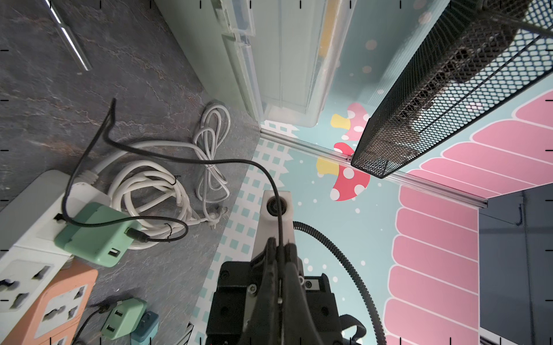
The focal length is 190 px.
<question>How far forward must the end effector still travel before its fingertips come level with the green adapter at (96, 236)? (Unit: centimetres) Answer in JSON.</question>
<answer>{"value_cm": 6.1}</answer>
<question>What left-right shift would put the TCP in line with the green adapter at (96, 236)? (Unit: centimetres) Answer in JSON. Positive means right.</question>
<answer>{"right_cm": -15.8}</answer>
